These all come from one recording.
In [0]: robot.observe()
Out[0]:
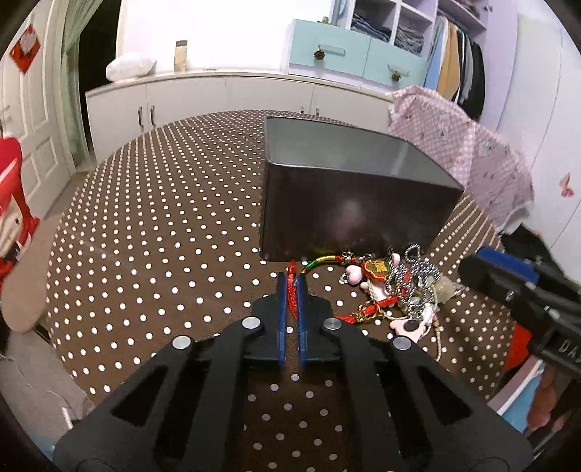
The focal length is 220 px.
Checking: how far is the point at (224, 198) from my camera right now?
about 0.185 metres

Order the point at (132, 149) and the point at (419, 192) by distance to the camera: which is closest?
the point at (419, 192)

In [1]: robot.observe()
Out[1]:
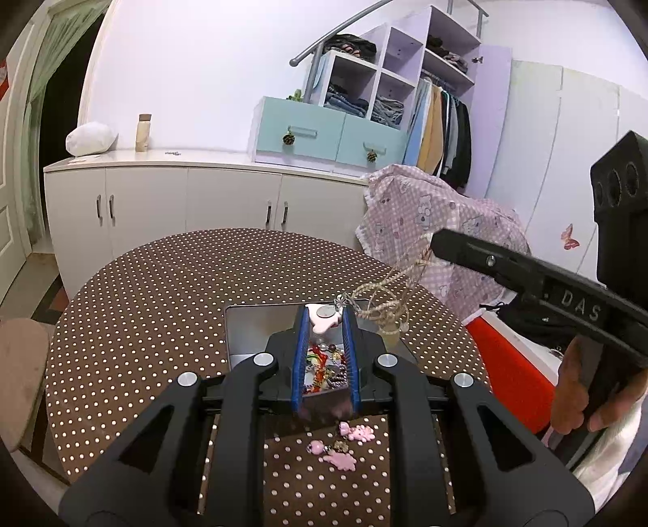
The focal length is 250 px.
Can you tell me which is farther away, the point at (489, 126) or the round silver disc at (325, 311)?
the point at (489, 126)

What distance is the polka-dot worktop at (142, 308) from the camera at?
about 0.229 metres

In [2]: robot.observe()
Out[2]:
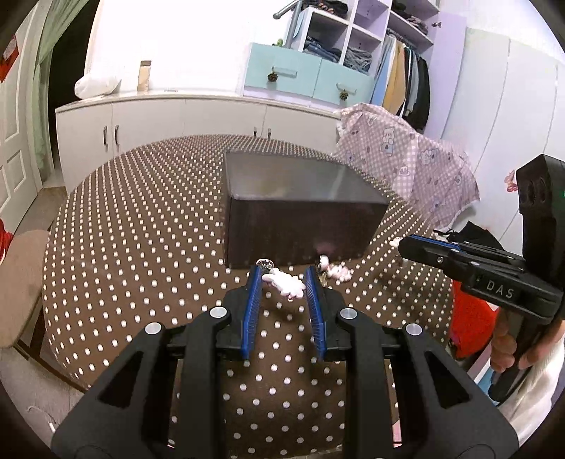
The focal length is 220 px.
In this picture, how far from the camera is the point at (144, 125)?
about 0.768 metres

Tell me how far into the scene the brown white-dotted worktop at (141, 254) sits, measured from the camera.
about 0.155 metres

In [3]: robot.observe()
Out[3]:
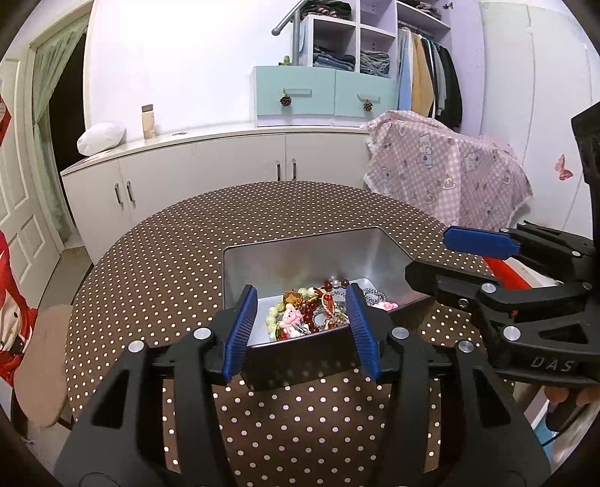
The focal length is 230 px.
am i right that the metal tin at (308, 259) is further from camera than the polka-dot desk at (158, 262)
nope

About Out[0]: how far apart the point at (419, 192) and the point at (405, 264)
about 0.063 metres

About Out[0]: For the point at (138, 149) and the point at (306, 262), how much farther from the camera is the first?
about 0.097 metres

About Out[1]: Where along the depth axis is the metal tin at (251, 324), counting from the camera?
about 0.206 metres

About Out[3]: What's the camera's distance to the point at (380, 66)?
about 0.952 metres

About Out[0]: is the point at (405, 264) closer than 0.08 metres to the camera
nope

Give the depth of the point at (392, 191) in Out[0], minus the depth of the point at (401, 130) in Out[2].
-0.636 metres

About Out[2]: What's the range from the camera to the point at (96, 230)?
about 0.156 metres

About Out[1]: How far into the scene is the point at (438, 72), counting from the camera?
about 1.165 metres

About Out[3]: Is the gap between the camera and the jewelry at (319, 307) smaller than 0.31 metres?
yep

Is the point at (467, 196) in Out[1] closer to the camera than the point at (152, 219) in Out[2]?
nope

